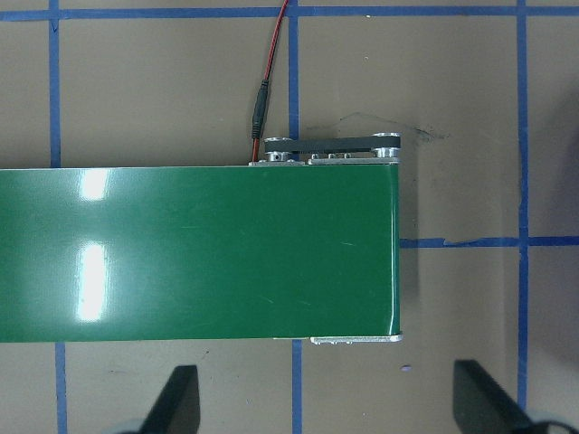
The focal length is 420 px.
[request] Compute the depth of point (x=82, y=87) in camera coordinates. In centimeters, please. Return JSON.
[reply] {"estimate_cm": 42.2}
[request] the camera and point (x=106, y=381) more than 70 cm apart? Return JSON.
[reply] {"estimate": false}
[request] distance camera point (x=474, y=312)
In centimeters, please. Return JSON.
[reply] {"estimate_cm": 43.8}
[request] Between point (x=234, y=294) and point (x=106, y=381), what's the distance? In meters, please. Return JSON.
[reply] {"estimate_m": 0.189}
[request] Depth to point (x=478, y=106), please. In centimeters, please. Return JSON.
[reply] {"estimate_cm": 43.1}
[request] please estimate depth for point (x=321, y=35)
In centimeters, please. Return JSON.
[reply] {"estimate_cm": 42.6}
